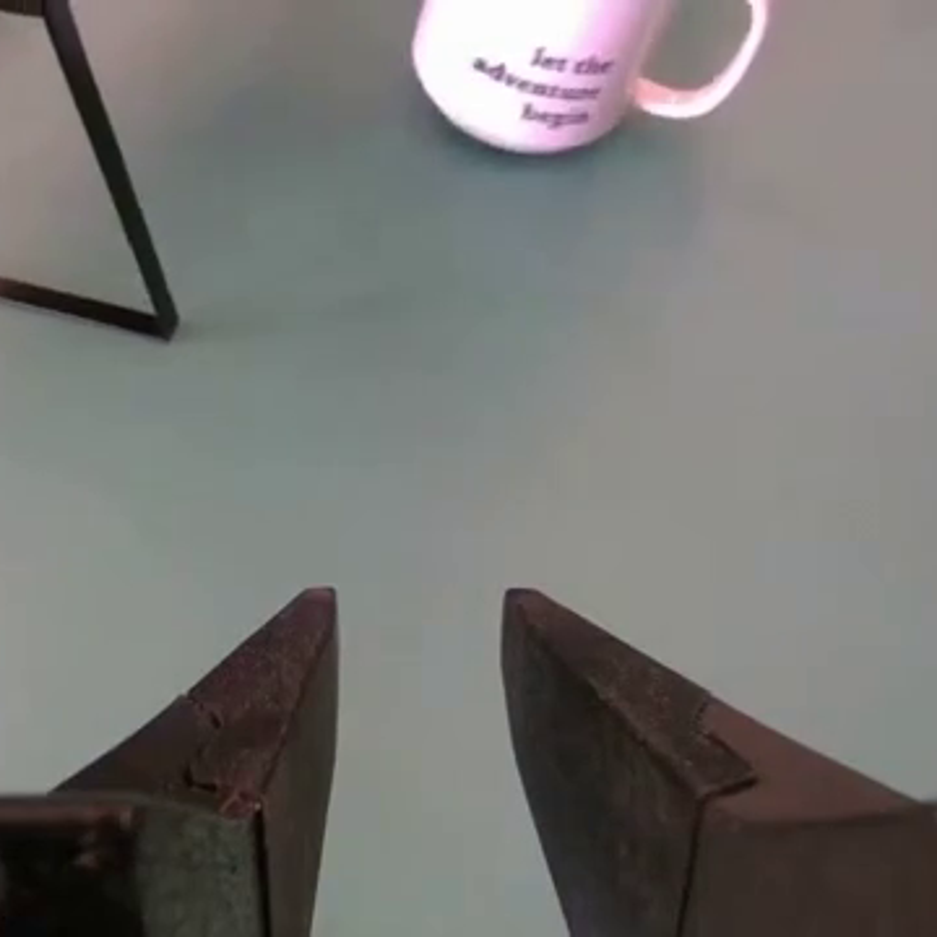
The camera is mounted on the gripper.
Which direction, right or left, do you sweep the handle at pixel (x=670, y=102) to get it farther from the gripper, as the camera sees it?
Right
Would the left-right distance between the mug at pixel (x=527, y=63) and the handle at pixel (x=670, y=102) start shrinking if the mug at pixel (x=527, y=63) rolled toward the left of the picture?
No
